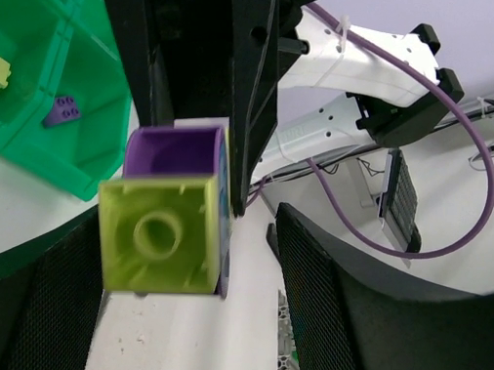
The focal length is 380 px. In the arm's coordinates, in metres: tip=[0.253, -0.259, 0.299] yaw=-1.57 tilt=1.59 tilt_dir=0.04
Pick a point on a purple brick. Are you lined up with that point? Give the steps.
Purple brick: pixel (60, 110)
Going straight down, the gripper lands at: (194, 207)
Offset right in the image ~ 0.053 m, ignoring height (the point only appears left of the landing spot because of the viewpoint)
Offset up in the image ~ 0.270 m
Image right, in the arm's axes = (cos(yaw), sin(yaw)) = (cos(-1.57), sin(-1.57)) = (0.001, -1.000)
Image up, in the arm's axes = (-sin(yaw), cos(yaw)) = (1.000, 0.001)
Move = offset right * image right + offset up * image up = 0.053 * (0.001, -1.000) + 0.270 * (1.000, 0.001) = (0.270, -0.053) m
Target = tip + move = (0.253, -0.259) + (0.270, -0.053) = (0.523, -0.312) m
Distance to move = sqrt(0.270**2 + (-0.053)**2) = 0.275 m
Lined up (within 0.02 m)? 0.275 >= 0.02, so no
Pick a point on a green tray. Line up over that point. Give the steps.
Green tray: pixel (85, 174)
Going straight down, the gripper lands at: (194, 207)
Offset right in the image ~ 0.103 m, ignoring height (the point only appears left of the landing spot because of the viewpoint)
Offset up in the image ~ 0.198 m
Image right, in the arm's axes = (cos(yaw), sin(yaw)) = (cos(-1.57), sin(-1.57)) = (0.001, -1.000)
Image up, in the arm's axes = (-sin(yaw), cos(yaw)) = (1.000, 0.001)
Move = offset right * image right + offset up * image up = 0.103 * (0.001, -1.000) + 0.198 * (1.000, 0.001) = (0.198, -0.103) m
Target = tip + move = (0.253, -0.259) + (0.198, -0.103) = (0.451, -0.362) m
Distance to move = sqrt(0.198**2 + (-0.103)**2) = 0.223 m
Lined up to begin with (within 0.02 m)? 0.223 >= 0.02, so no
